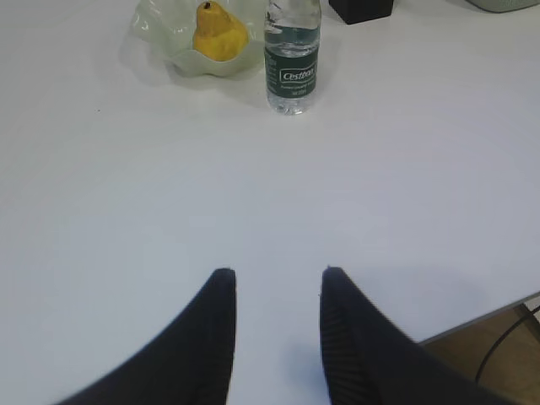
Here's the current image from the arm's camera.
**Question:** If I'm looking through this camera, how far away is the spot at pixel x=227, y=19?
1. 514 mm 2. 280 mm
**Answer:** 1. 514 mm

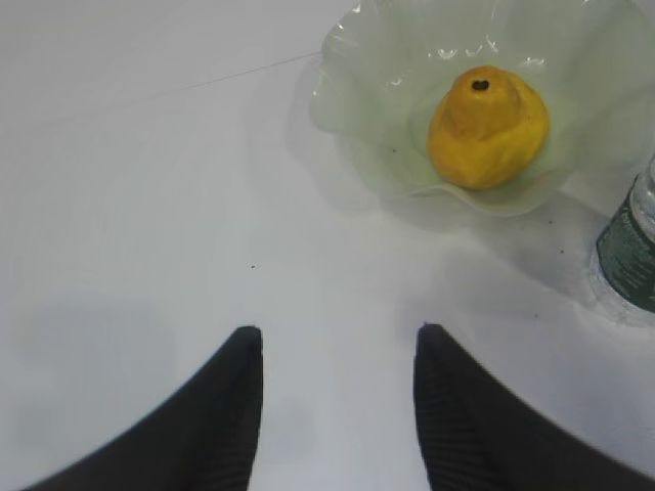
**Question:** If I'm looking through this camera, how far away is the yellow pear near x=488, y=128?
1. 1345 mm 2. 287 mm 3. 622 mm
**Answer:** 2. 287 mm

